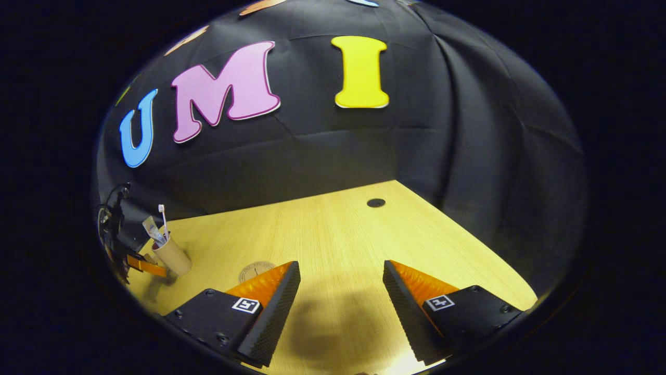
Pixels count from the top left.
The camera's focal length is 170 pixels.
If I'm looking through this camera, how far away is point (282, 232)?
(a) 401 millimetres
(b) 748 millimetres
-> a
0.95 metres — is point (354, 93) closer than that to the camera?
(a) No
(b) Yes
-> b
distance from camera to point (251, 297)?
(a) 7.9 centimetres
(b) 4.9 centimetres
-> a
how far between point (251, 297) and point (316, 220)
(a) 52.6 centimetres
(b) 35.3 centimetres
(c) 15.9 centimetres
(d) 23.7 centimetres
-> b
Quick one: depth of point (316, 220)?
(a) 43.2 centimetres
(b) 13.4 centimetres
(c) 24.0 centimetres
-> a
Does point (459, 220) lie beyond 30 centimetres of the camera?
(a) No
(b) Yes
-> b
